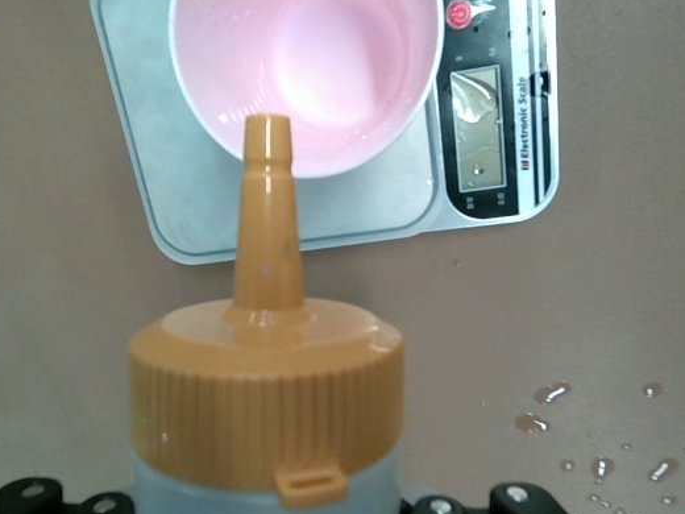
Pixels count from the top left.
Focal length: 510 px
Q: Need depth of the small steel kitchen scale seen at (498, 96) from the camera. Use inches.
A: Estimated at 9.2 in.
Q: Does the camera see the sauce bottle seen at (269, 479) from a shorter distance than the pink cup seen at (307, 58)? Return a boolean.
A: true
Q: Estimate depth: the orange nozzle seen at (266, 204). Use inches.
A: Approximately 8.1 in.
